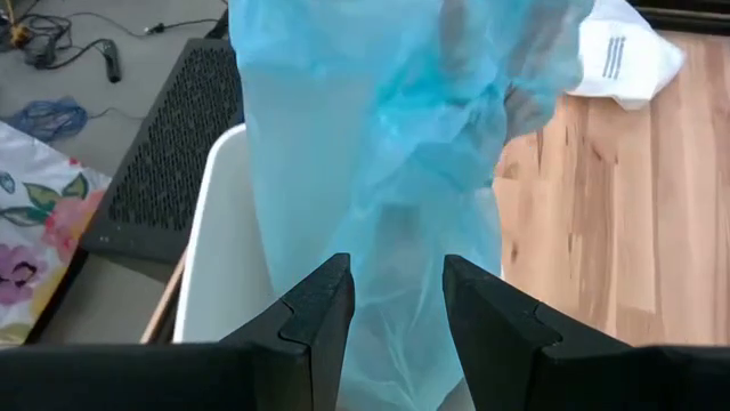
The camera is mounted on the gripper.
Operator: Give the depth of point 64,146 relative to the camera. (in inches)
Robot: The camera is 62.4 in from point 64,146.
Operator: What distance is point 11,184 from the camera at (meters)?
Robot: Close to 0.945 m.
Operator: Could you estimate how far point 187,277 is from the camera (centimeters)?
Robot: Its depth is about 21.3 cm.
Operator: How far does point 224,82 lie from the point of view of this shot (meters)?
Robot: Maybe 0.889 m.
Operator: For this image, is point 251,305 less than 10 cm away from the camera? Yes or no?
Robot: No.
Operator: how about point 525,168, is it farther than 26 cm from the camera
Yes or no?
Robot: Yes.
